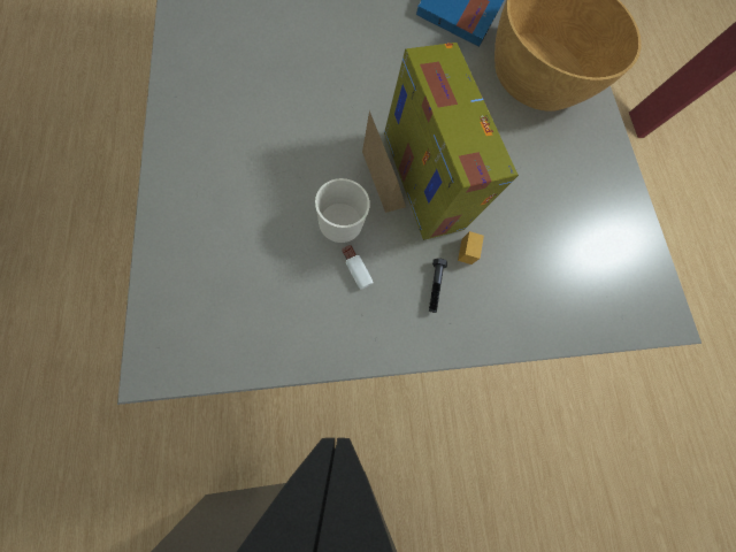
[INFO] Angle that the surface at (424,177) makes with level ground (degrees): 90
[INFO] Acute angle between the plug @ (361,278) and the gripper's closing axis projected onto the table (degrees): 62
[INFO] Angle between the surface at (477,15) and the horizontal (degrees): 11
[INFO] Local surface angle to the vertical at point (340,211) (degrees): 90
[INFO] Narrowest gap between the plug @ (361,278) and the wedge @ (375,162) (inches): 2.6
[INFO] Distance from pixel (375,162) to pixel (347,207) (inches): 2.5
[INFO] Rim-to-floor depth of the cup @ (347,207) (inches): 1.9
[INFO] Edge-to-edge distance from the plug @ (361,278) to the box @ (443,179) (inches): 3.3
